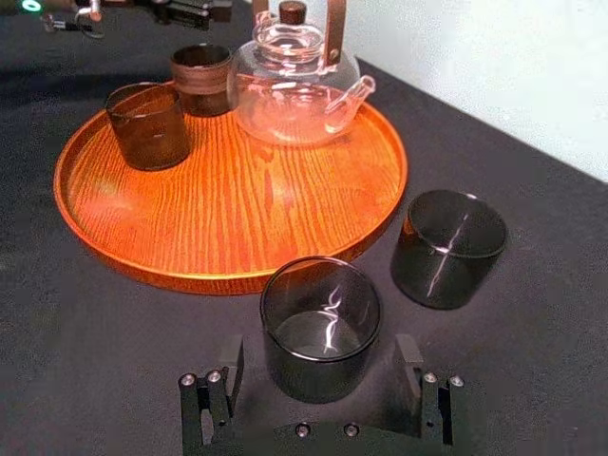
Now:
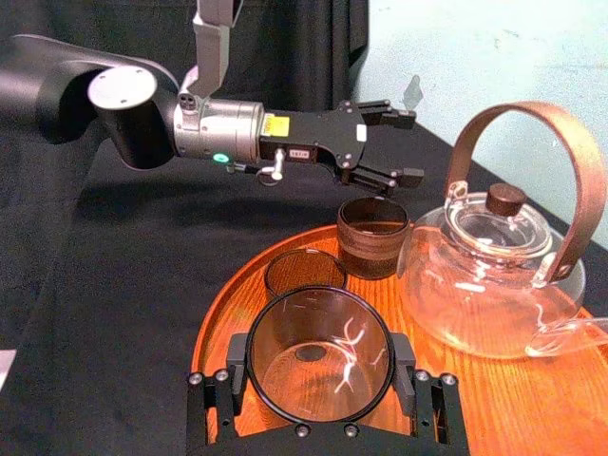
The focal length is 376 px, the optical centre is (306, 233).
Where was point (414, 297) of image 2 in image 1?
[245, 113]
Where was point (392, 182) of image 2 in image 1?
[205, 13]
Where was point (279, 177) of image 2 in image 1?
[98, 17]
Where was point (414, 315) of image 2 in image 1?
[247, 128]
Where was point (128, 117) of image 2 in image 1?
out of view
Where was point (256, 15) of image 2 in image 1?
out of view
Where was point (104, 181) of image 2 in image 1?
out of view
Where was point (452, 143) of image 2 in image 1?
hidden
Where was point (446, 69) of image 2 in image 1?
out of view
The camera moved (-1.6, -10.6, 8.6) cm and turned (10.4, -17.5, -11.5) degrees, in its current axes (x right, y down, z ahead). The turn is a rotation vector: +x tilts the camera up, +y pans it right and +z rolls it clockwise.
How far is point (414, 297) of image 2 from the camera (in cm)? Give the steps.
In image 1: (245, 113)
Lens distortion: small
Corrected for the turn = (245, 113) rotated by (-10.4, 17.5, 11.5) degrees = (378, 186)
Shift in y = 186 - 297 = -111 px
Pixels from centre = 186 - 233 = -47 px
Depth = (focal length × move down - pixels from centre × move ahead) / shift = (376 × (-10.6) - (-47) × 8.6) / (-111) = (-3985.6 - (-404.2)) / (-111) = -3581.4 / (-111) = 32.3 cm
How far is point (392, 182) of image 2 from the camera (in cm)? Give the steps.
In image 1: (205, 13)
Lens distortion: small
Corrected for the turn = (205, 13) rotated by (-10.4, 17.5, 11.5) degrees = (360, 96)
Shift in y = 96 - 182 = -86 px
Pixels from centre = 96 - 233 = -137 px
Depth = (focal length × move down - pixels from centre × move ahead) / shift = (376 × (-10.6) - (-137) × 8.6) / (-86) = (-3985.6 - (-1178.2)) / (-86) = -2807.4 / (-86) = 32.6 cm
